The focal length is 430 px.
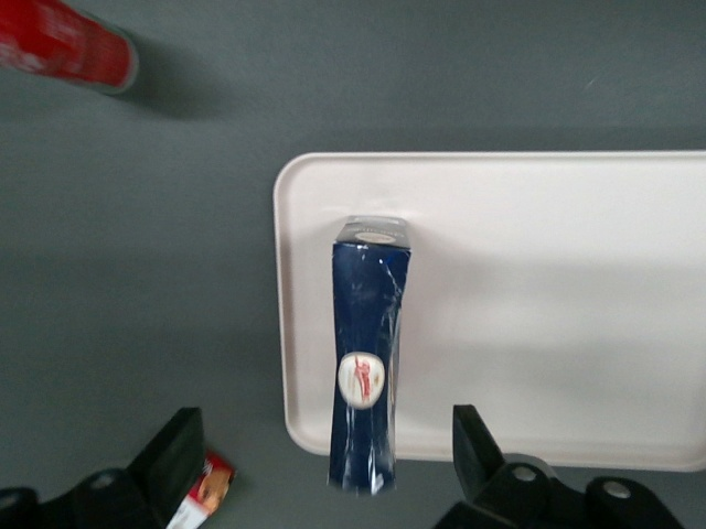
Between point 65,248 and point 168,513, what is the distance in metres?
0.326

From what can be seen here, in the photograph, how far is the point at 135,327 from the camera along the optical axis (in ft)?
1.250

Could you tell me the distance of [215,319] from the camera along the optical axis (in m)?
0.372

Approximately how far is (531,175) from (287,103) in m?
0.193

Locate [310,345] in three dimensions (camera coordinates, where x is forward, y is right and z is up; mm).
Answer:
(372, -40, -65)

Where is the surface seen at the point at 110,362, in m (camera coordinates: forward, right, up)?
(0.392, -0.226, -0.085)

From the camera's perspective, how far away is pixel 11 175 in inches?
13.90

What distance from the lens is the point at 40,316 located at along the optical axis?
386 mm

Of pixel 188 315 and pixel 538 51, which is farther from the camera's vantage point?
pixel 188 315

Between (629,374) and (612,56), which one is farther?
(629,374)

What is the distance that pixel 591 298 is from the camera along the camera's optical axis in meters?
0.347

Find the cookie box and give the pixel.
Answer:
[370,352]

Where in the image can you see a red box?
(205,490)

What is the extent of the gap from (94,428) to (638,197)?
52.0 cm

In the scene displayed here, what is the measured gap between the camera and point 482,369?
1.208ft

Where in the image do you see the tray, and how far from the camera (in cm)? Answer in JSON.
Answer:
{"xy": [553, 309], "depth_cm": 35.1}

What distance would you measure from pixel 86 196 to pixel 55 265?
0.071m

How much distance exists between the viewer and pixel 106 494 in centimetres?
9.8

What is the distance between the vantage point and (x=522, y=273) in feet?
1.127
